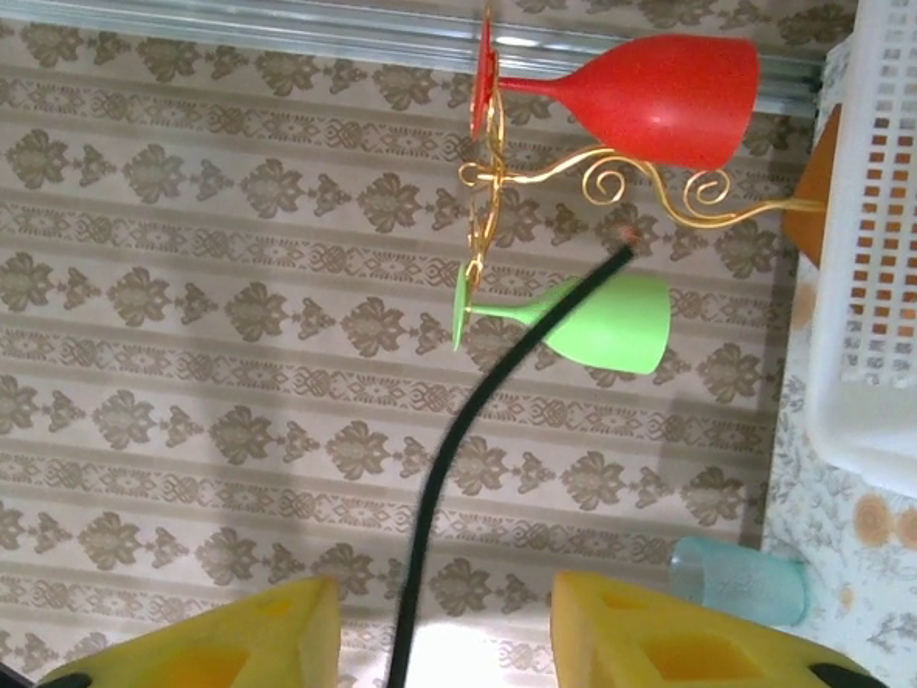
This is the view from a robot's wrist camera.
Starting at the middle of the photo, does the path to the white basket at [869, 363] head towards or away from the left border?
Away from
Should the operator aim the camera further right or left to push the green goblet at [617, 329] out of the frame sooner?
Left
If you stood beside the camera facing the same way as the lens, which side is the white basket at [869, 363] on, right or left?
Right
